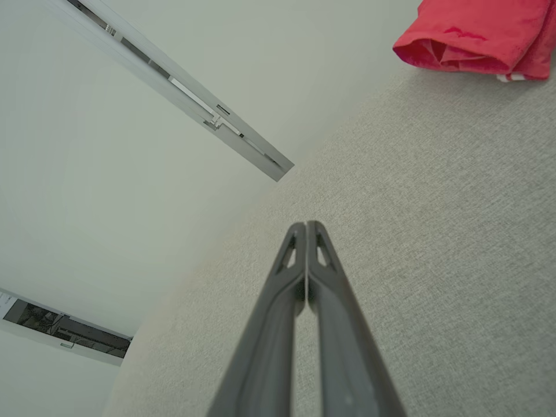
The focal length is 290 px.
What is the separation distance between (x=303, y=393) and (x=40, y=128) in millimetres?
892

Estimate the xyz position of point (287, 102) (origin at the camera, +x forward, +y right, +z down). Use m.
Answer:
(0.721, 0.024, -0.267)

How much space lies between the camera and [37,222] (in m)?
0.912

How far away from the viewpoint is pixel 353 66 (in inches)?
26.55

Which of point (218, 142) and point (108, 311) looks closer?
point (218, 142)

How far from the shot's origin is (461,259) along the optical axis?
173 mm

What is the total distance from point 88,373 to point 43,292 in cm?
37.0

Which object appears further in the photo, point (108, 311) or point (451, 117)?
point (108, 311)

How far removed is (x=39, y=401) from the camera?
0.813m

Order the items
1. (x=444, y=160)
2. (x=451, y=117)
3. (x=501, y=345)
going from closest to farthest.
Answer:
1. (x=501, y=345)
2. (x=444, y=160)
3. (x=451, y=117)

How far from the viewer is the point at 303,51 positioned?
25.83 inches

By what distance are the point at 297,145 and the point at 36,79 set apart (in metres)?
0.644

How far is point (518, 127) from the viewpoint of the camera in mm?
188

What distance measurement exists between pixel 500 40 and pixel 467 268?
0.539 feet

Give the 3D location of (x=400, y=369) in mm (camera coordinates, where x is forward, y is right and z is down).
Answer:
(170, 75, 98)

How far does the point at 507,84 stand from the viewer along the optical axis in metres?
0.215

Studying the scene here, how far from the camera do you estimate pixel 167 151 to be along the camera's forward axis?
79.1cm

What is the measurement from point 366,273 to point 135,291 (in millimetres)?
1094

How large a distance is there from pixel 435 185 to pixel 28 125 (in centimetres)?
94.2

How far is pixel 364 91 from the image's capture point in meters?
0.706

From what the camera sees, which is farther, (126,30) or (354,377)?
(126,30)

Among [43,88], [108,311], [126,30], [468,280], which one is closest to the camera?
[468,280]

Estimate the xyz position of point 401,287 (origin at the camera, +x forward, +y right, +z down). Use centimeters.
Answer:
(19.5, 8.6, 5.5)
